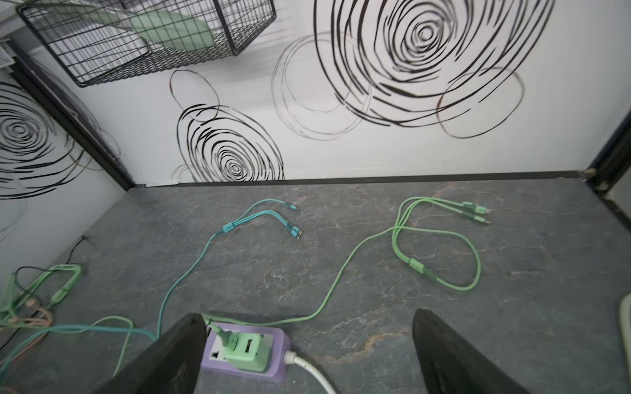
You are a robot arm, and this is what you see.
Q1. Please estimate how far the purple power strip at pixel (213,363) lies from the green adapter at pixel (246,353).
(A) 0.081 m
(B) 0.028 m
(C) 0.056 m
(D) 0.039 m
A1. A

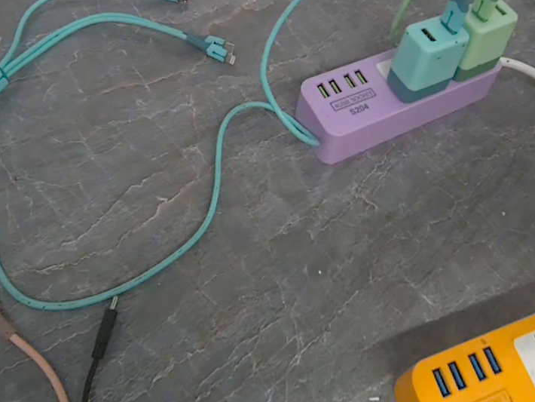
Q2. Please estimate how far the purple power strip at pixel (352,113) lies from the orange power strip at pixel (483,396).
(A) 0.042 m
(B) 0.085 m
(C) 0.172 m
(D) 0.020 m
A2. C

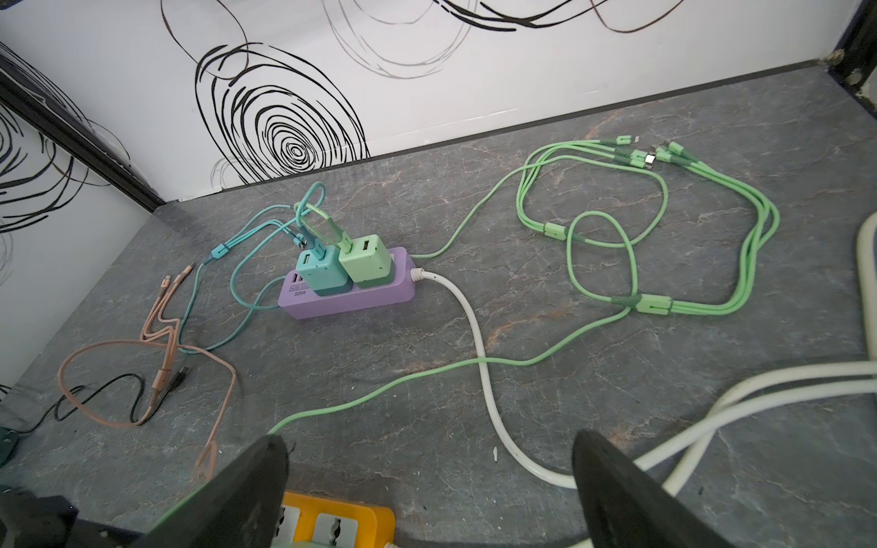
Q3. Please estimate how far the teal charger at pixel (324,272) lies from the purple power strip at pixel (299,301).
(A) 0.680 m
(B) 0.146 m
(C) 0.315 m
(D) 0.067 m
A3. D

